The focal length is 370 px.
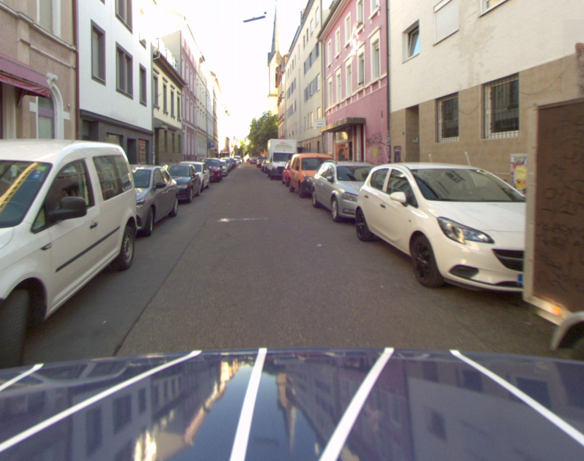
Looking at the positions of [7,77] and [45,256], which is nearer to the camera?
[45,256]

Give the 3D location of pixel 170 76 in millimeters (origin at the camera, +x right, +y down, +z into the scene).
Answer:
(-9219, -11433, 25839)

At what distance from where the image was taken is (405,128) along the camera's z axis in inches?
565

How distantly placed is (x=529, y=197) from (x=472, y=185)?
3.22 m

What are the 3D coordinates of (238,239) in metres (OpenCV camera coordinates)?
(-1.15, 0.17, 7.89)

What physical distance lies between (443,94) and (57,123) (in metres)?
12.1

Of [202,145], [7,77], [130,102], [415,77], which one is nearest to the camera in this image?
[7,77]

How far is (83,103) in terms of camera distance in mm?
12078

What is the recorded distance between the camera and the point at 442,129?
39.9ft

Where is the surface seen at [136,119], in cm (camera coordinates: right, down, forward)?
(-813, -573, 1815)

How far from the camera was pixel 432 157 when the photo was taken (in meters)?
12.6

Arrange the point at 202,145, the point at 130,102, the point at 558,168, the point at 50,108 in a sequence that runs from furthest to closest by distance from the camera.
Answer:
the point at 202,145 > the point at 130,102 > the point at 50,108 > the point at 558,168

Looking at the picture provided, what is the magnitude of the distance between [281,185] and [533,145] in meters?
19.6

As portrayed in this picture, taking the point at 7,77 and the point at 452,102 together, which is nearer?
the point at 7,77

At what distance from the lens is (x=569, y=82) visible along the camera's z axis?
7.18 meters

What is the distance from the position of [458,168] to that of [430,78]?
11.0ft

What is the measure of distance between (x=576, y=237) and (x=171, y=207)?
848 centimetres

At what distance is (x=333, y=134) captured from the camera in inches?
1016

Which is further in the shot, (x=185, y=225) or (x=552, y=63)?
(x=185, y=225)

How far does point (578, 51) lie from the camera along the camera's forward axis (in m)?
6.82

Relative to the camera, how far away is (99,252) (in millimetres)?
4264

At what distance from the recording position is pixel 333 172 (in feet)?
34.1

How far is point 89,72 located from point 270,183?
1346 centimetres
